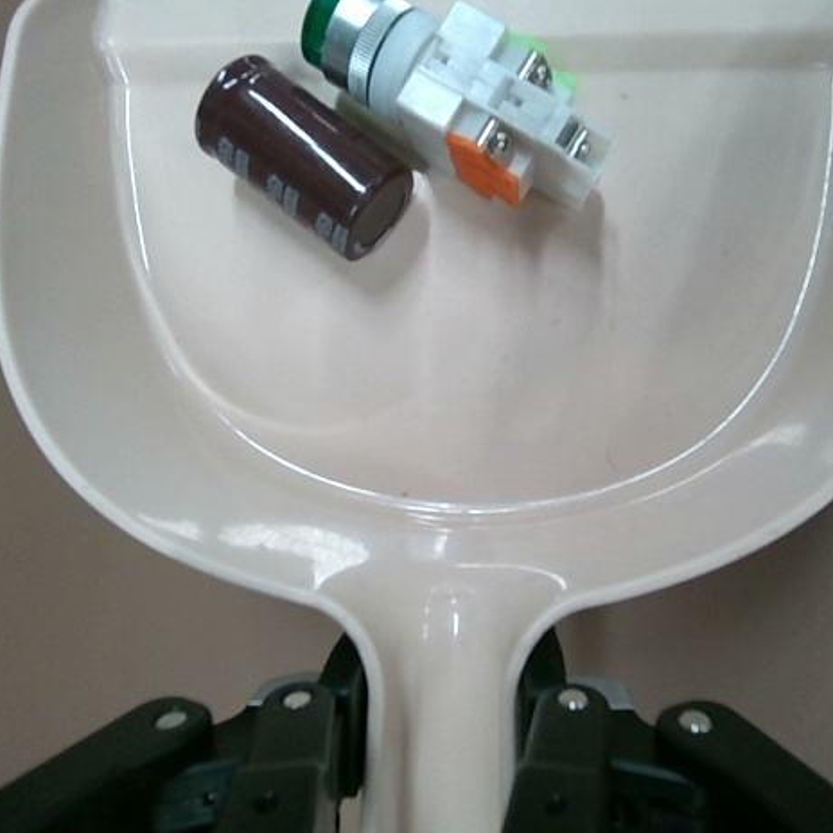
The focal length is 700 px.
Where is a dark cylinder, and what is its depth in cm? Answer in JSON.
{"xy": [261, 124], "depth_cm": 19.4}
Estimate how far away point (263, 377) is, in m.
0.20
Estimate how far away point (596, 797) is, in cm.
8.7
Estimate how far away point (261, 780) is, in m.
0.09
